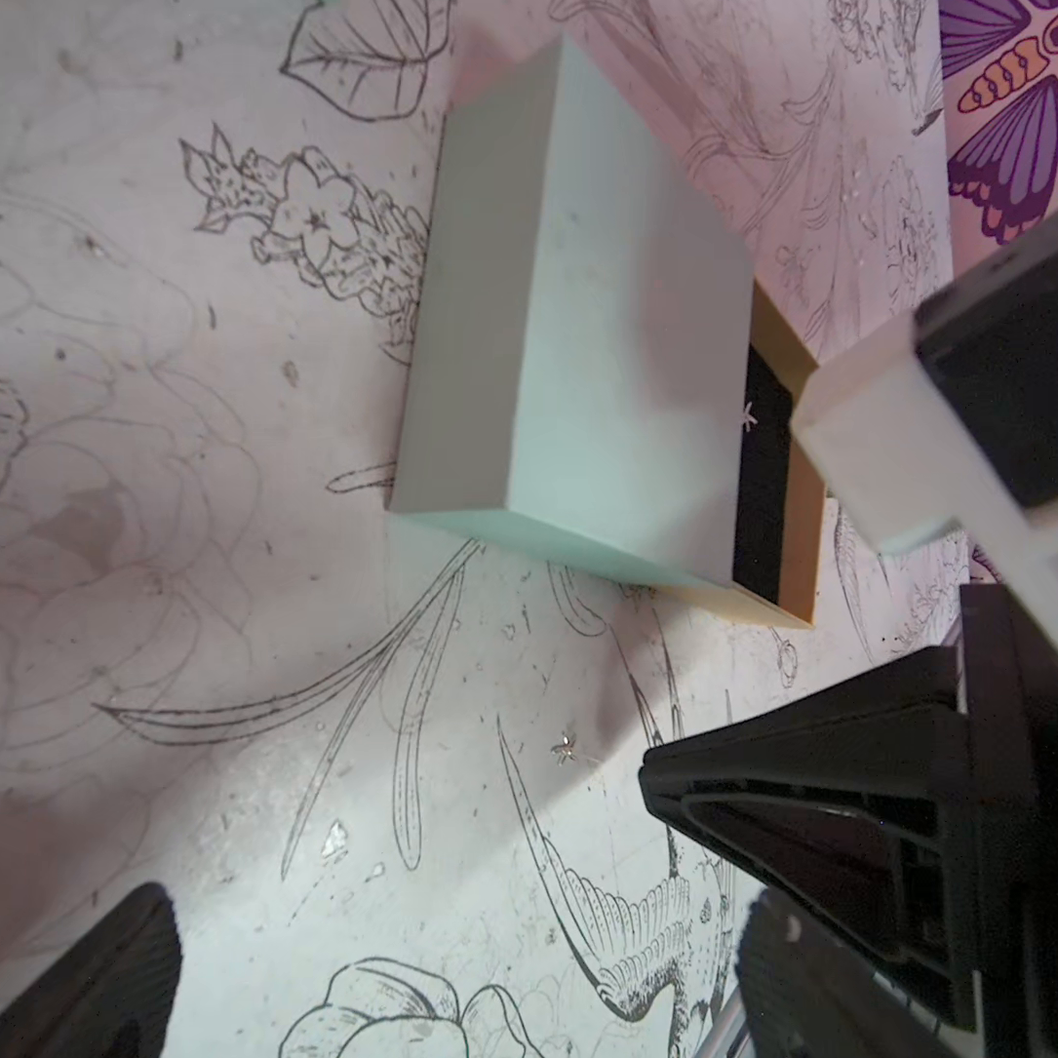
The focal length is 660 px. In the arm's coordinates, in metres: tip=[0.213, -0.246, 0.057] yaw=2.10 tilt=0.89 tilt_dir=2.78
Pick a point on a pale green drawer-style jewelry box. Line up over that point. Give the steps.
Pale green drawer-style jewelry box: pixel (572, 333)
Spot straight below the gripper: (291, 832)
Error right in the image ~ 0.040 m
Error up in the image ~ 0.095 m
Image right, in the arm's axes = (cos(yaw), sin(yaw)) = (cos(2.10), sin(2.10)) = (-0.505, 0.863)
Image up, in the arm's axes = (-sin(yaw), cos(yaw)) = (-0.863, -0.505)
Move = error right * image right + error up * image up = 0.040 * (-0.505, 0.863) + 0.095 * (-0.863, -0.505) = (-0.102, -0.013) m
New position = tip + move = (0.213, -0.246) + (-0.102, -0.013) = (0.111, -0.259) m
Length of the move = sqrt((-0.102)**2 + (-0.013)**2) = 0.103 m
Lined up before moving (within 0.02 m)? 0.103 >= 0.02, so no
